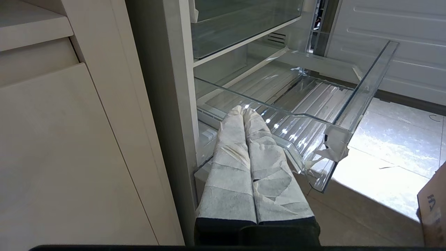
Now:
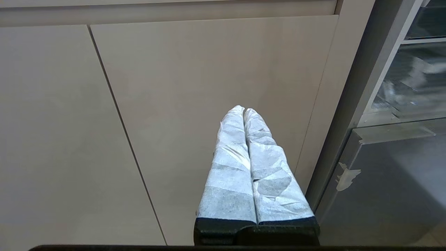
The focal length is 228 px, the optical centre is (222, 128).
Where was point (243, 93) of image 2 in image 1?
[110, 155]
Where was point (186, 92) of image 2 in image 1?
[9, 181]
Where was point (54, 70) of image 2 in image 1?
out of view
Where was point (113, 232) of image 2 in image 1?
out of view
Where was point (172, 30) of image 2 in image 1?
out of view
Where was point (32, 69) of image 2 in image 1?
out of view
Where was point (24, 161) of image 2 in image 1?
out of view
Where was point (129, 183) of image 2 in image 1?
out of view
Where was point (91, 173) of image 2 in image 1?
out of view
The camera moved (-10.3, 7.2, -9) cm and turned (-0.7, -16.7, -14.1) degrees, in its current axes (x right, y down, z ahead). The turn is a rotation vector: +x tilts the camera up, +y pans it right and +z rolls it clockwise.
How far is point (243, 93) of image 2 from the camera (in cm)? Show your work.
In image 1: (110, 155)
Lens distortion: small
With the camera's turn undone = (110, 155) rotated by (0.7, 16.7, 14.1) degrees = (181, 132)
Parallax in x = 181 − 243 = -62 px
Pixels from centre = 181 − 222 = -41 px
Depth = (focal length × move right − pixels from centre × move ahead) / parallax = (228 × (-10.3) − (-41) × (-9)) / (-62) = (-2348.4 − 369) / (-62) = -2717.4 / (-62) = 43.8 cm
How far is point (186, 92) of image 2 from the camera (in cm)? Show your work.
In image 1: (9, 181)
Lens distortion: small
With the camera's turn undone = (9, 181) rotated by (0.7, 16.7, 14.1) degrees = (104, 132)
Parallax in x = 104 − 186 = -82 px
Pixels from centre = 104 − 222 = -118 px
Depth = (focal length × move right − pixels from centre × move ahead) / parallax = (228 × (-10.3) − (-118) × (-9)) / (-82) = (-2348.4 − 1062) / (-82) = -3410.4 / (-82) = 41.6 cm
